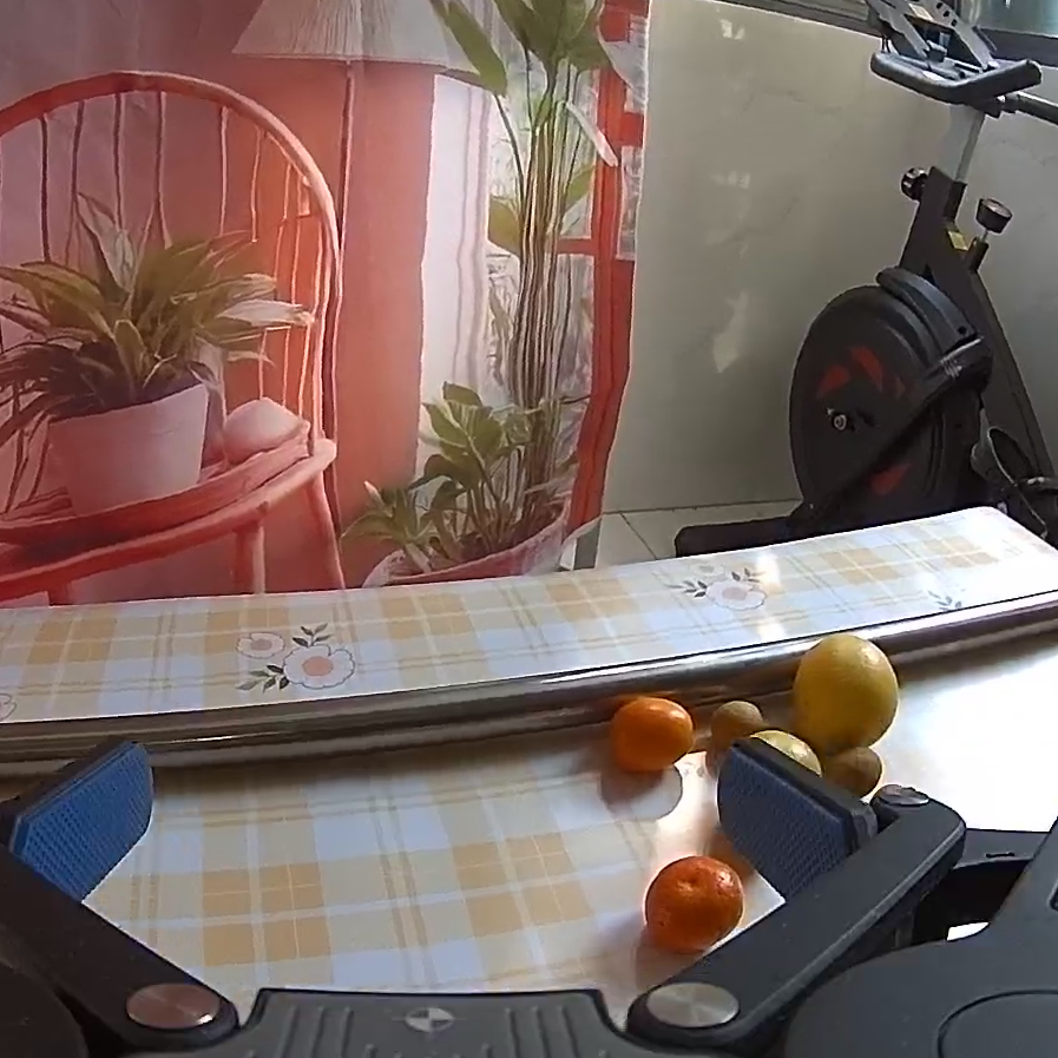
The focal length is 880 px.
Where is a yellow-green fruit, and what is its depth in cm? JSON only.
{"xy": [845, 678], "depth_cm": 38.2}
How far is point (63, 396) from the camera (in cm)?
59.4
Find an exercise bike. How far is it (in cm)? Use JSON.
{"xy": [909, 407], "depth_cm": 115.8}
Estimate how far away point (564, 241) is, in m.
0.951
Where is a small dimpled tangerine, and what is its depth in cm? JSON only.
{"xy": [655, 731], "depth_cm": 38.6}
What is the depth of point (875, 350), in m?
1.255
